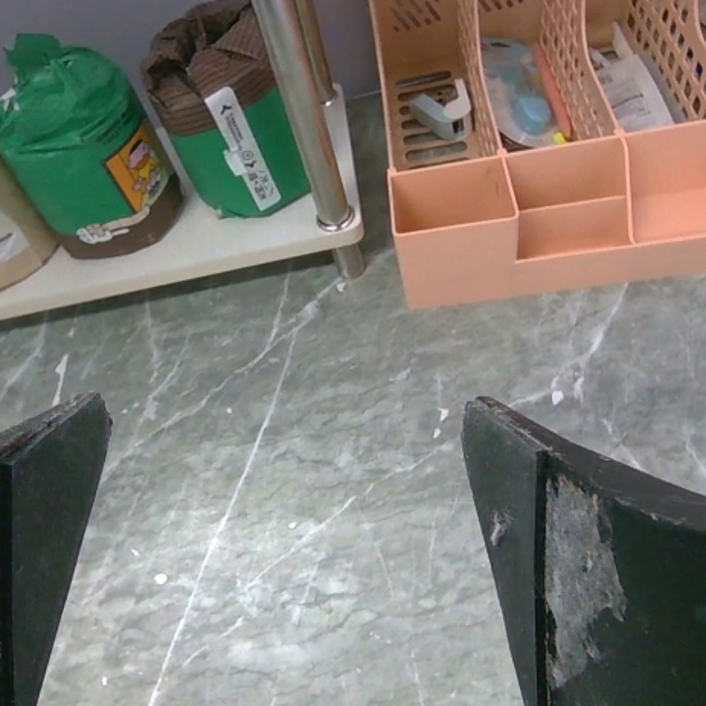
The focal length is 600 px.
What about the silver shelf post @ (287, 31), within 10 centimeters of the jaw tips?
No.
